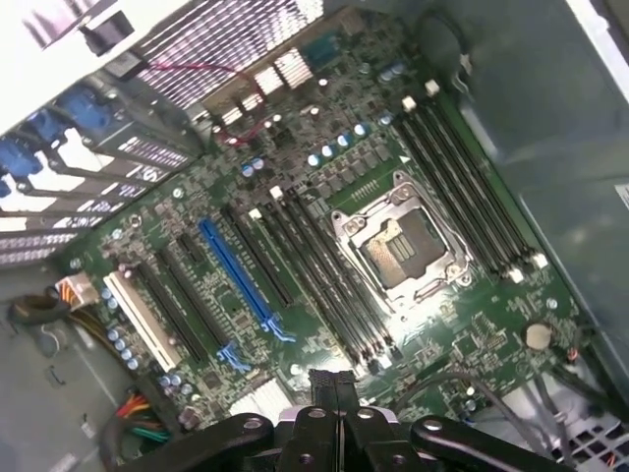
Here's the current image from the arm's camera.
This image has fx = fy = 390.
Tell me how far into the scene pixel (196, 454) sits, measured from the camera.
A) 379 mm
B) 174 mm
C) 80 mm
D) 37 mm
C)
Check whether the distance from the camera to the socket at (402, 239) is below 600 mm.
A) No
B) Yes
B)
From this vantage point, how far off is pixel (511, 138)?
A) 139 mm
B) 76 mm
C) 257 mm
C)
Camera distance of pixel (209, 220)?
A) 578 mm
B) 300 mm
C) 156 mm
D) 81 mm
B)
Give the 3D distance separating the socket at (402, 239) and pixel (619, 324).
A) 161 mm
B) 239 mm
A)
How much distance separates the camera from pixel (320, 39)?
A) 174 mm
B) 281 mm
B)
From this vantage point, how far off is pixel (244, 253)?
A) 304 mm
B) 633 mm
A)
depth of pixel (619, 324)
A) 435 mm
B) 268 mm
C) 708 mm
B)
